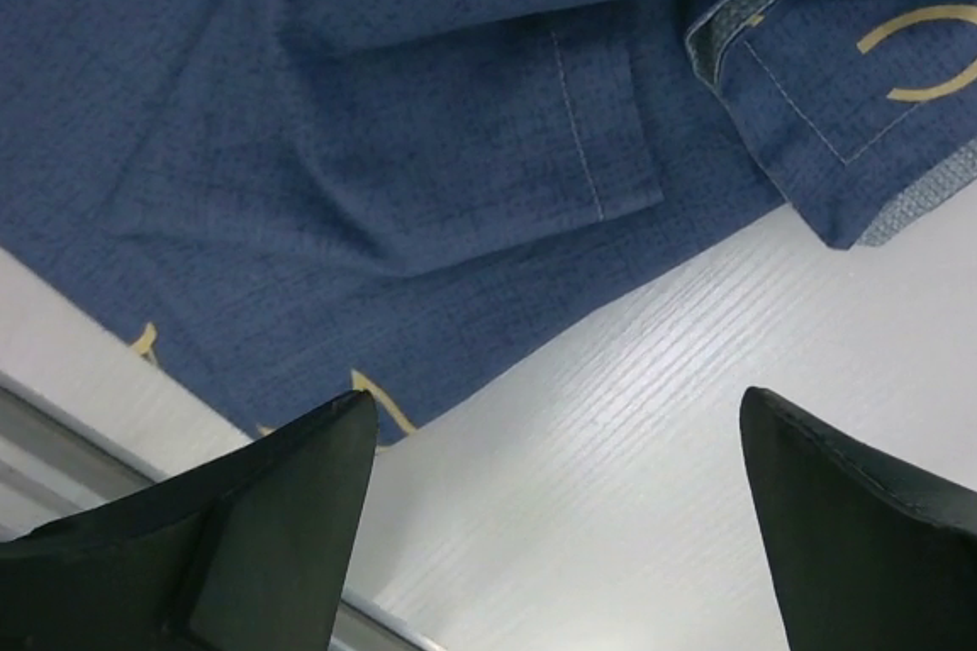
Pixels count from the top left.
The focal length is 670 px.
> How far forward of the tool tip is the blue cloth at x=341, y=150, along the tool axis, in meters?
0.083 meters
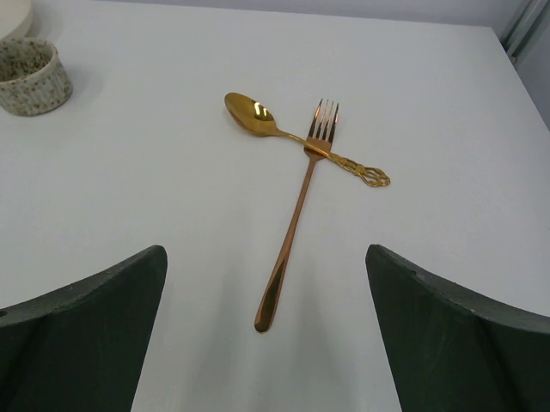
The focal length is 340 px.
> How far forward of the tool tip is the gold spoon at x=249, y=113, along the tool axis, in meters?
0.178 meters
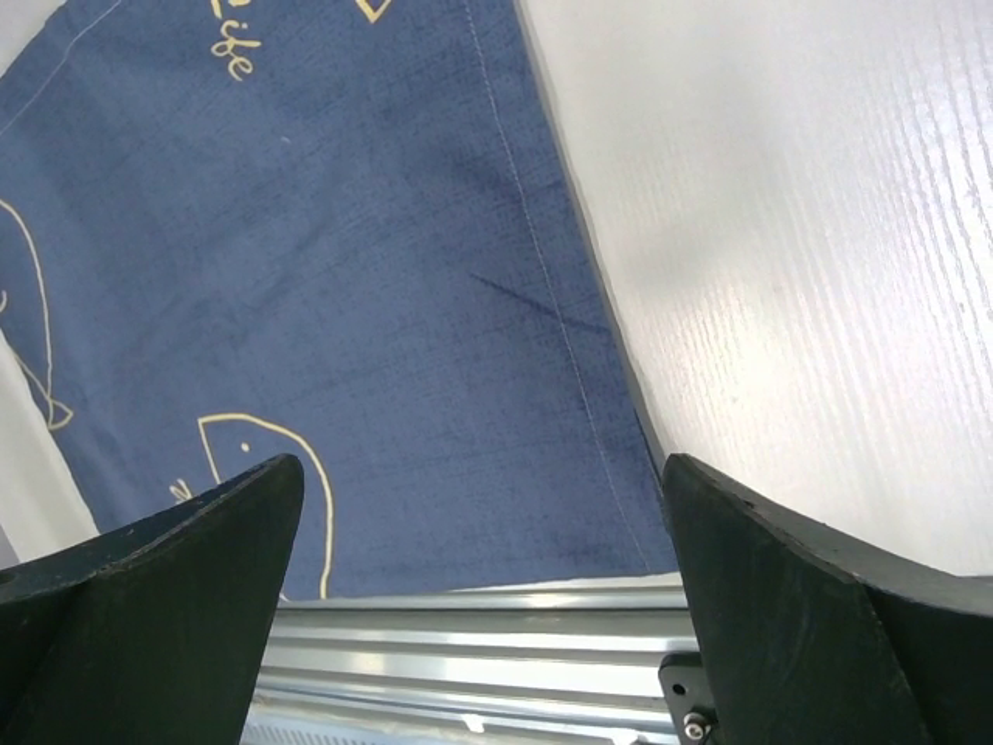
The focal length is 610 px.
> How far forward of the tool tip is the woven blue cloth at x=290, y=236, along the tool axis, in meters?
0.201 meters
